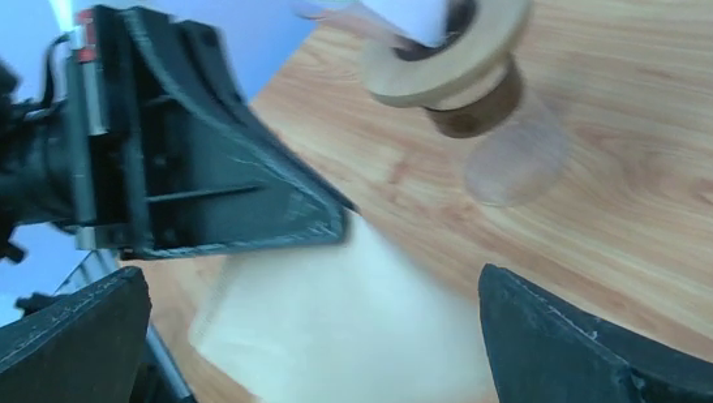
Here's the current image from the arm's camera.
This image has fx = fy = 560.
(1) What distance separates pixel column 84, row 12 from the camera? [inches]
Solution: 8.2 in
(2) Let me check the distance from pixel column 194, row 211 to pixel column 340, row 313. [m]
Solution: 0.072 m
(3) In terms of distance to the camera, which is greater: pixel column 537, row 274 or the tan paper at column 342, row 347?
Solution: pixel column 537, row 274
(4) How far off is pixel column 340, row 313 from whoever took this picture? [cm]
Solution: 19.6 cm
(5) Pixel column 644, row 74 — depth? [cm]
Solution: 44.8 cm
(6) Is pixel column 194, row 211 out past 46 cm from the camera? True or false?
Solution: false
